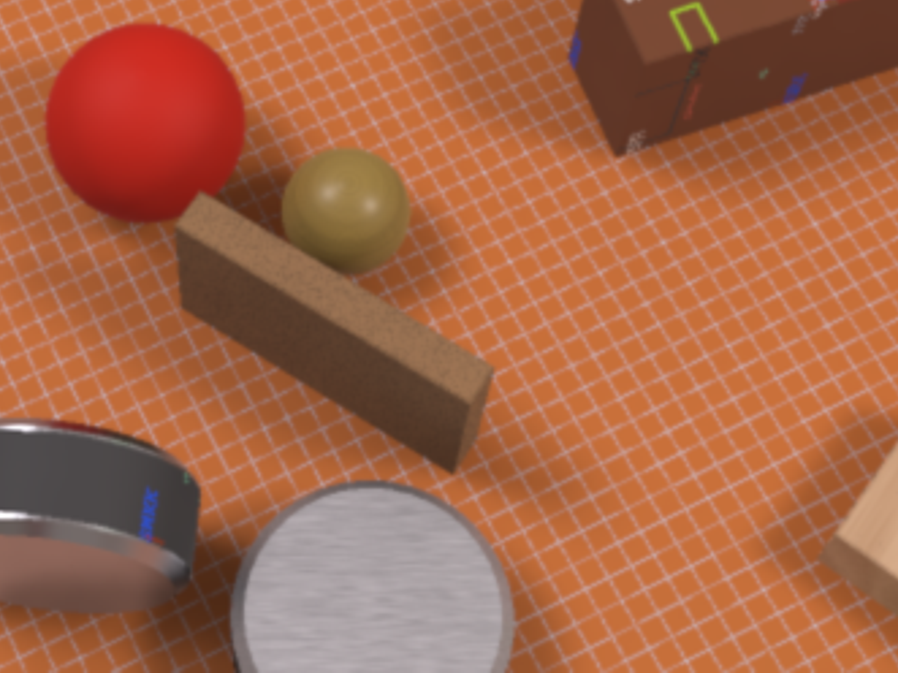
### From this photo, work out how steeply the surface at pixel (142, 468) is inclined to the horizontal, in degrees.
40°.

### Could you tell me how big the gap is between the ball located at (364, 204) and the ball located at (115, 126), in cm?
2 cm.

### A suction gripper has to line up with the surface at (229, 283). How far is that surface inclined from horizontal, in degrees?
90°.

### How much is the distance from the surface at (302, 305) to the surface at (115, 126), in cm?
9 cm.

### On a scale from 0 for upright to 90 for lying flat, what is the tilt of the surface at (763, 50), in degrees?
0°.

